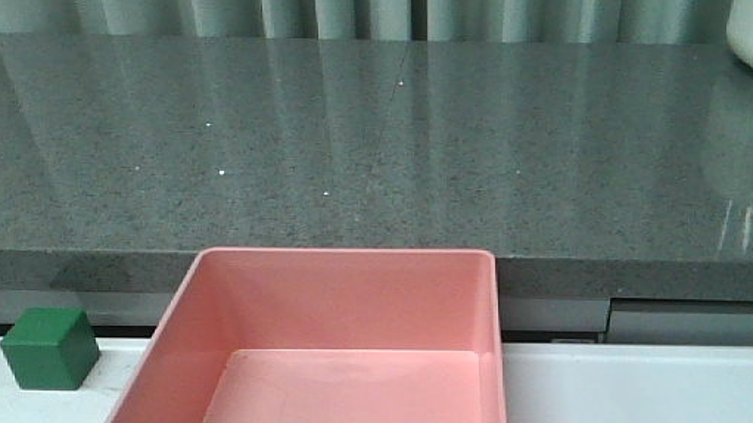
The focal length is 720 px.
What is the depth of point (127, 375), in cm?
62.4
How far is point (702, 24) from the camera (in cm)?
111.9
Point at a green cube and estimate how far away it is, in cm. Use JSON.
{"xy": [49, 347], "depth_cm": 58.0}
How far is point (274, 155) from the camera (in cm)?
76.5
